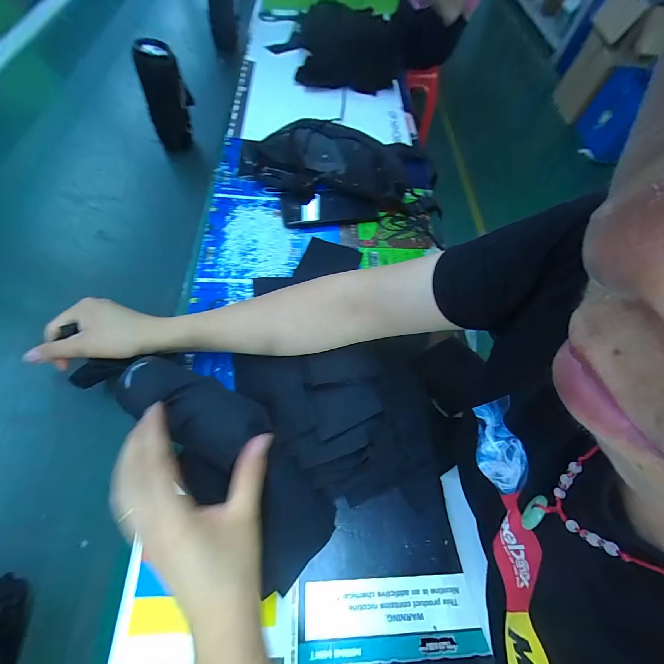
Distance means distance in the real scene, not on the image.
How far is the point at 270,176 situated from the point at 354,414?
0.42 m

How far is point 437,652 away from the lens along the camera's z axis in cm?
27.9

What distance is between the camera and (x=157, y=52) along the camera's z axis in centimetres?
44.0

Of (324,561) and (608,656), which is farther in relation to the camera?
(324,561)

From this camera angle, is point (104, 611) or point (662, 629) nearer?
point (662, 629)

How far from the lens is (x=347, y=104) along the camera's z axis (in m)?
0.61

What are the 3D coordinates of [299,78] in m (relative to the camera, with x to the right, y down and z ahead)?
(-0.069, -0.541, 0.662)

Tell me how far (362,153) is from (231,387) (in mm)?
434

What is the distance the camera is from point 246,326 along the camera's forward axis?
0.34 metres

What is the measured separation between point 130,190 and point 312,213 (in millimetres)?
303

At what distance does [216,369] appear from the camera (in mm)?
384

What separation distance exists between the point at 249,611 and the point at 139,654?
0.15 metres

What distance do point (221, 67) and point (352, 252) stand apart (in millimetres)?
565

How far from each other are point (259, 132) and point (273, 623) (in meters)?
0.96

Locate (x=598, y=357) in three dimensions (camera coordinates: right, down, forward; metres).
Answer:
(0.062, 0.006, 0.072)

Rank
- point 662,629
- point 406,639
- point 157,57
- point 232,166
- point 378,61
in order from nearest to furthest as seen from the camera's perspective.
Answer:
point 662,629, point 406,639, point 157,57, point 232,166, point 378,61

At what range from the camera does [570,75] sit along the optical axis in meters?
1.53

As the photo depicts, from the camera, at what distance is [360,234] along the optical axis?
50.5cm

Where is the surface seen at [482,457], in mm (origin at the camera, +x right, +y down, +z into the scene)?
(115, 96, 237)

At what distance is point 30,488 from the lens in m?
0.33

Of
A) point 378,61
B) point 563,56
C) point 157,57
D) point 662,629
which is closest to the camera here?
point 662,629

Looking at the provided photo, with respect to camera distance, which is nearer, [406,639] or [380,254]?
[406,639]

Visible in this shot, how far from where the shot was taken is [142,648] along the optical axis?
0.26 m
